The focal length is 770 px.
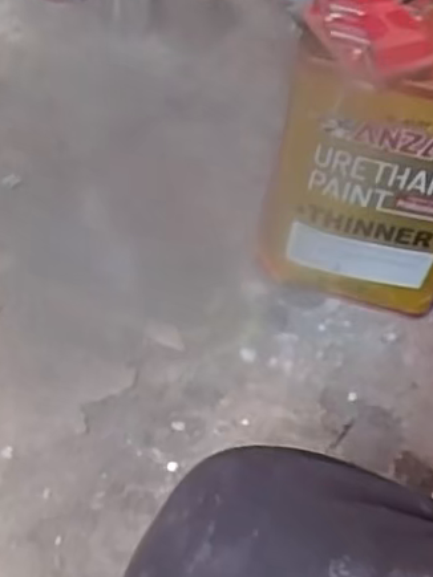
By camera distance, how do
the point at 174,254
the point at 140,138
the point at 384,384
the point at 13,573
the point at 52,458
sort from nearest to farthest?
the point at 13,573, the point at 52,458, the point at 384,384, the point at 174,254, the point at 140,138

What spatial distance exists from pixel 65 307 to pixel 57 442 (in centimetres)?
14.1

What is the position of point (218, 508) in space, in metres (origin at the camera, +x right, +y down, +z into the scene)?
(0.001, 0.075, 0.261)

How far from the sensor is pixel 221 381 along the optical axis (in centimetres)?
65.7

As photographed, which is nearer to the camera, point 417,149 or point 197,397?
point 417,149

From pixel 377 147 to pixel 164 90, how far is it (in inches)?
15.51

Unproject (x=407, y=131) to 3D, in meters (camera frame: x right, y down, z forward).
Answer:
(0.132, -0.109, 0.546)

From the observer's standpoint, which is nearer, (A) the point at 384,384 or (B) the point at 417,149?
(B) the point at 417,149

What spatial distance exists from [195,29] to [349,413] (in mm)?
493

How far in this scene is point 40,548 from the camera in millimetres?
546

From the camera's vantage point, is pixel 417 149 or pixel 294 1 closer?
pixel 417 149

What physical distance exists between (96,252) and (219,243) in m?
0.120

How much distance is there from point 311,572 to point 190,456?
1.206ft

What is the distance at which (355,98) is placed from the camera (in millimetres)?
540

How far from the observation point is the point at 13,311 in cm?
68.2

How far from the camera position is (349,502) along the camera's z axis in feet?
0.873

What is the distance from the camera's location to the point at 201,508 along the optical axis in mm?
264

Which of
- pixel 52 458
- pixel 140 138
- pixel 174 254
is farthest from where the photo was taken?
pixel 140 138

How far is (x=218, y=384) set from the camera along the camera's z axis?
0.655 m

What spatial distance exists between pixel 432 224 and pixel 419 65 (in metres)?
0.134

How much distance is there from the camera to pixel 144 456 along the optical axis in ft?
1.965

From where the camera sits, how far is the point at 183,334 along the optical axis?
2.240ft

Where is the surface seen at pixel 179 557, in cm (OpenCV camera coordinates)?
(-1.2, 8.9, 25.4)
